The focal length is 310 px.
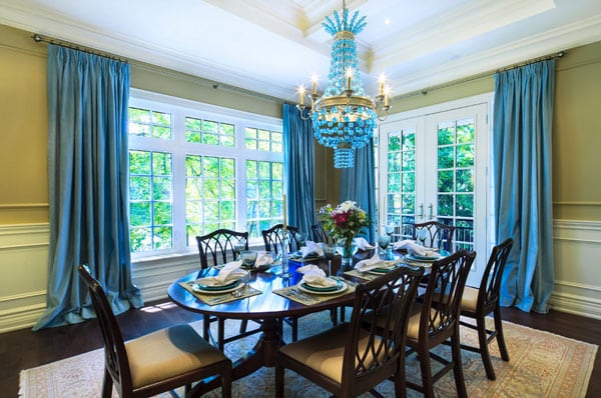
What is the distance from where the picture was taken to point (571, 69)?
3.15 metres

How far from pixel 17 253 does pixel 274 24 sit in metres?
3.25

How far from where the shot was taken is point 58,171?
9.70 feet

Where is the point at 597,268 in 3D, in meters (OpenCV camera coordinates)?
(2.92, 0.68, 3.07)

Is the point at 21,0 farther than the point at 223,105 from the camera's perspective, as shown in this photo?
No

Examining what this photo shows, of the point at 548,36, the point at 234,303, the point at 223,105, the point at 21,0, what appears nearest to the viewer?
the point at 234,303

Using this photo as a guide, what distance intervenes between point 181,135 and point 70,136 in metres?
1.15

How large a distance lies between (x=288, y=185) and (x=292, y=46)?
1.90 metres

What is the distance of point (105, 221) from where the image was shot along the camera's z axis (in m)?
3.21

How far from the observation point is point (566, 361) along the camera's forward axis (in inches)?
89.6

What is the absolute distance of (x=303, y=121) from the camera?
15.9ft

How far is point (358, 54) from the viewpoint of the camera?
389cm

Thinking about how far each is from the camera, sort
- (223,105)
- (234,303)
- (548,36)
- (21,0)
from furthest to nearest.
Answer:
(223,105) > (548,36) > (21,0) > (234,303)

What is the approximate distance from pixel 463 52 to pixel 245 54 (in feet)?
8.14

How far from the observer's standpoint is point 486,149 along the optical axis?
373 cm

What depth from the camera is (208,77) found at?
3.93 meters

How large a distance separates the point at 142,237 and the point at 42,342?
1295 millimetres

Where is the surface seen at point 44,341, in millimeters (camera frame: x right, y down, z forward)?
(-2148, 1198, 2621)

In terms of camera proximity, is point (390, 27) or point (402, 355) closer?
point (402, 355)

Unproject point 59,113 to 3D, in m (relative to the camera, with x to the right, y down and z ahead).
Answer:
(-2.27, -0.81, 2.94)

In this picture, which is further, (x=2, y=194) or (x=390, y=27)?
(x=390, y=27)

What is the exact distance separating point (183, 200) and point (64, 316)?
1.62 meters

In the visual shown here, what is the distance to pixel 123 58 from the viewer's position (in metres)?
3.33
